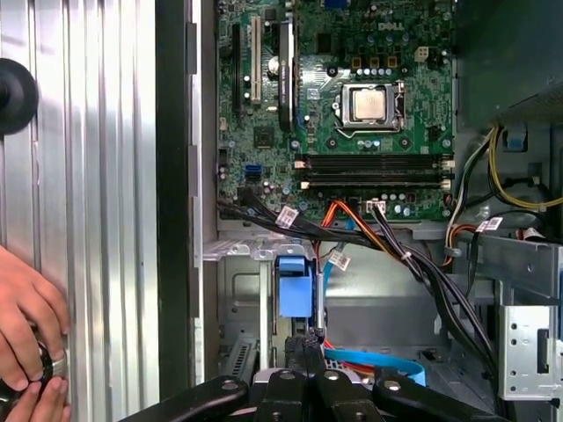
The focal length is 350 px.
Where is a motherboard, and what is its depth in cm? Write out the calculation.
Position in the image: (337, 110)
Opposite edges: (218, 110), (452, 110)
Span in the image = 452 - 218 = 234 px
Actual span ≈ 24.5 cm
Distance from the camera = focal length · actual span / span in the image = 350 · 24.5 / 234 = 36.6 cm
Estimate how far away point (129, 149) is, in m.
0.390
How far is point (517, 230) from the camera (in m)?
0.316
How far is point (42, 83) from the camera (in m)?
0.391
